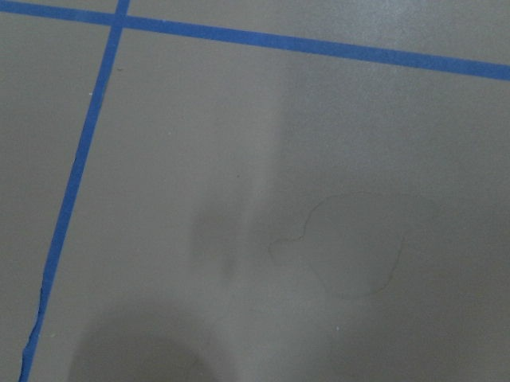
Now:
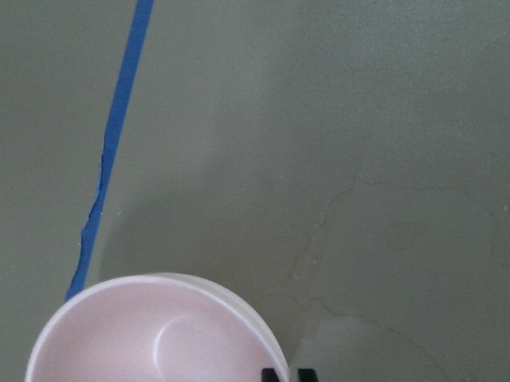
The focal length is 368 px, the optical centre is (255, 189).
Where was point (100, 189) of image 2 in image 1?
[38, 315]
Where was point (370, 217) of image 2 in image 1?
[241, 336]
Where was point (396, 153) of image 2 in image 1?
[257, 286]
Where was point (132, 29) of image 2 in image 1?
[66, 191]
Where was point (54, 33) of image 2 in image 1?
[8, 193]
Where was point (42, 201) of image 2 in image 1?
out of view
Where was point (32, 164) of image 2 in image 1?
out of view
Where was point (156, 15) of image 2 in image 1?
[83, 181]
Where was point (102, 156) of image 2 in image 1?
[40, 289]
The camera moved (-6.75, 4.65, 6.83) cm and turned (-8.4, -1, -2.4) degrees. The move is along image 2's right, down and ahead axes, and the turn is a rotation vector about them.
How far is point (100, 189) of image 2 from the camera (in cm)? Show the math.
Same point in image 1: (38, 315)
Lens distortion: small
Corrected for the turn = (38, 315) rotated by (8.4, 1, 2.4) degrees = (50, 248)
Disparity in y = 248 - 189 = 59 px
Pixels from centre = 248 - 189 = 59 px
Depth = (focal length * move down - pixels from centre * move ahead) / disparity = (368 * 4.65 - 59 * 6.83) / 59 = (1711.2 - 402.97) / 59 = 1308.23 / 59 = 22.2 cm
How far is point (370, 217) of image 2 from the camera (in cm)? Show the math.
Same point in image 1: (241, 336)
Lens distortion: small
Corrected for the turn = (241, 336) rotated by (8.4, 1, 2.4) degrees = (243, 276)
Disparity in x = 243 - 370 = -127 px
Pixels from centre = 243 - 255 = -12 px
Depth = (focal length * move right - pixels from centre * move ahead) / disparity = (368 * (-6.75) - (-12) * 6.83) / (-127) = (-2484 - (-81.96)) / (-127) = -2402.04 / (-127) = 18.9 cm
